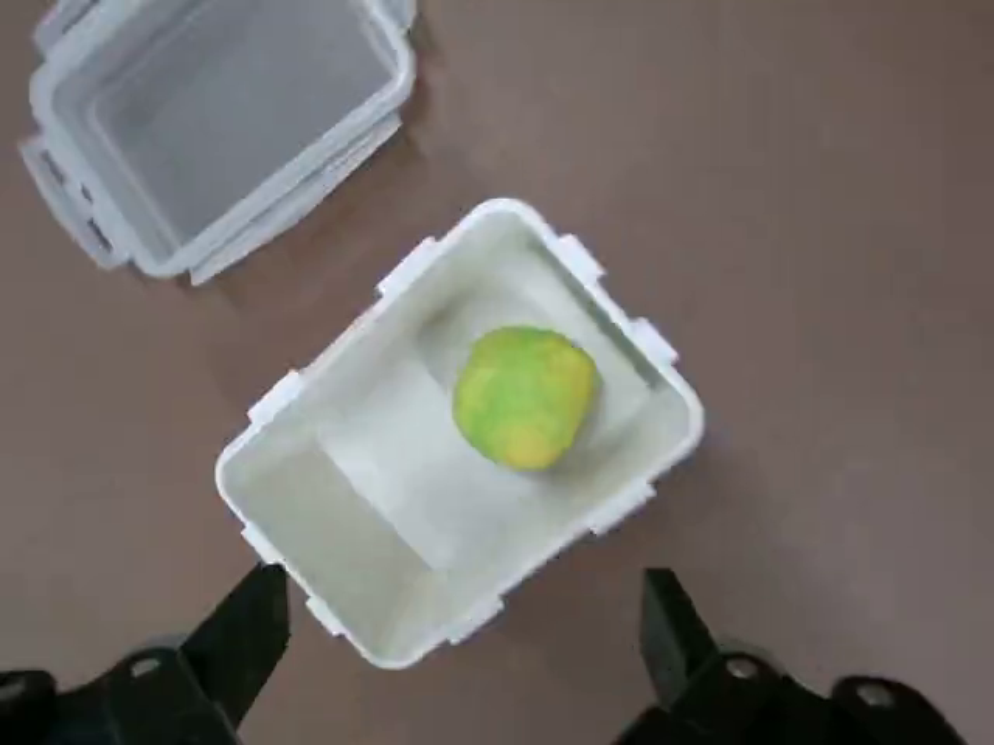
I'm curious, which is larger in real life, the green apple or the white plastic box at pixel [368, 322]? -> white plastic box
To end up at the white plastic box at pixel [368, 322], should the green apple be nudged left or right? -> left
